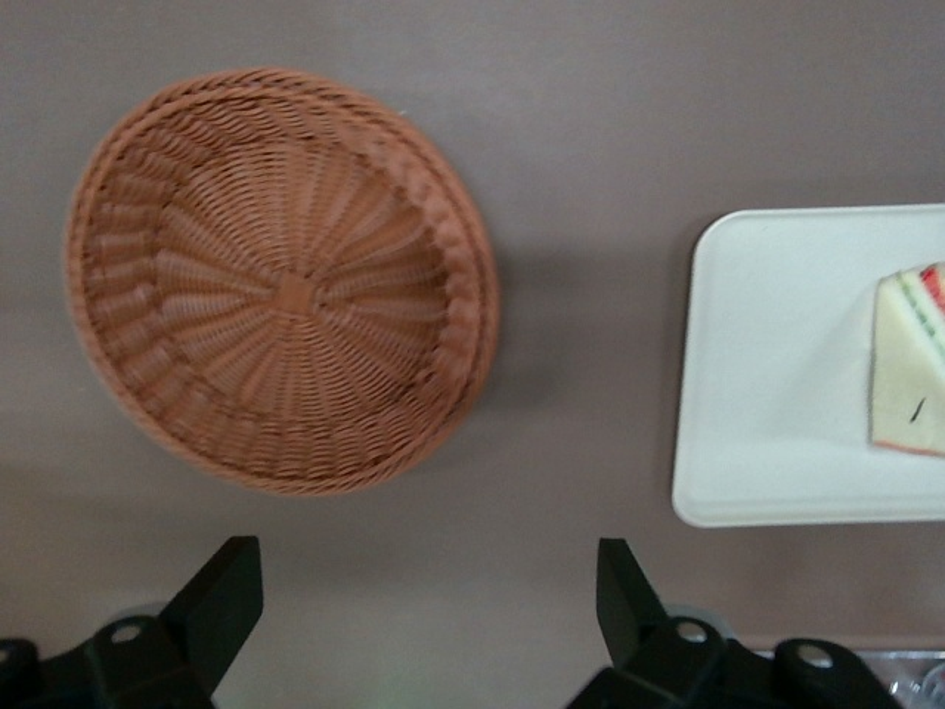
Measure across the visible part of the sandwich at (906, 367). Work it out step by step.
Real size ≈ 13.5 cm
Endpoints: (906, 271), (906, 451)
Apparent size = 451 - 271 = 180 px
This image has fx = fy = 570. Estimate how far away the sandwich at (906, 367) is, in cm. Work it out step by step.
Depth = focal length × real size / apparent size = 570 × 13.5 / 180 = 42.8 cm
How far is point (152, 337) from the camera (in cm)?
43.0
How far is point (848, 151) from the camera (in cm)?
40.3
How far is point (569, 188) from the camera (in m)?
0.413
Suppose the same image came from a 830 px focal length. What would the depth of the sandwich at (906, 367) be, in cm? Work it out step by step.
Depth = focal length × real size / apparent size = 830 × 13.5 / 180 = 62.2 cm
